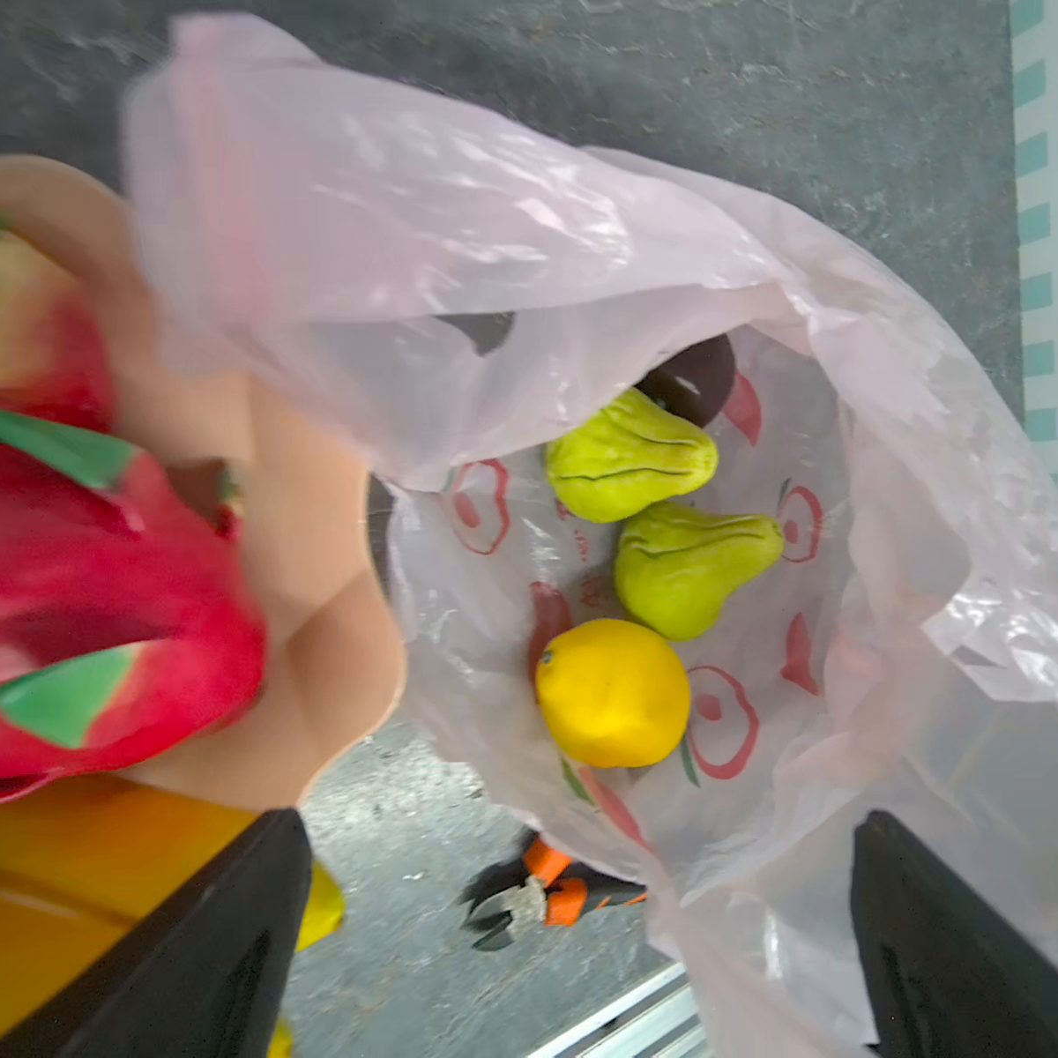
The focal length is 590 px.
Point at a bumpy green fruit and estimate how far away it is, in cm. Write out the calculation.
Position in the image: (689, 556)
Opposite edges: (630, 612), (727, 516)
Size in pixels = sqrt((727 - 630)^2 + (612 - 516)^2) = 136 px
Actual size ≈ 6.9 cm
Distance = focal length * actual size / size in pixels = 590 * 6.9 / 136 = 29.9 cm
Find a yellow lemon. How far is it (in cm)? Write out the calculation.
Position in the image: (612, 685)
Opposite edges: (537, 695), (689, 691)
Size in pixels = sqrt((689 - 537)^2 + (695 - 691)^2) = 152 px
Actual size ≈ 7.9 cm
Distance = focal length * actual size / size in pixels = 590 * 7.9 / 152 = 30.7 cm
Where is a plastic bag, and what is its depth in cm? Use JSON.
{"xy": [541, 273], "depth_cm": 14.3}
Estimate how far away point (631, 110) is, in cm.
34.0
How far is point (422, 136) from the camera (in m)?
0.12
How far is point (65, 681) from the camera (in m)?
0.14
